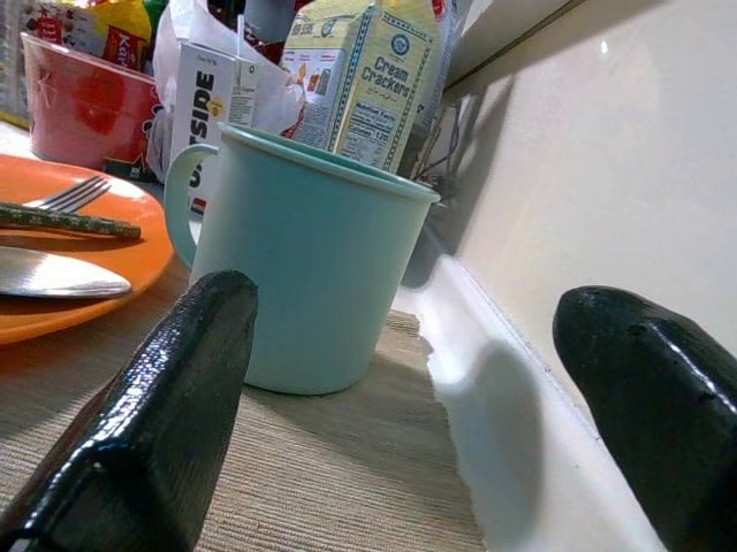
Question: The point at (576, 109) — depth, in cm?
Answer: 20.7 centimetres

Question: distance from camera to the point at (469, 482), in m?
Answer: 0.138 metres

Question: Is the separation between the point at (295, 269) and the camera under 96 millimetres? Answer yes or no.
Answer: no

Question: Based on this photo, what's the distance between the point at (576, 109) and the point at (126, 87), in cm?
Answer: 31.6 centimetres

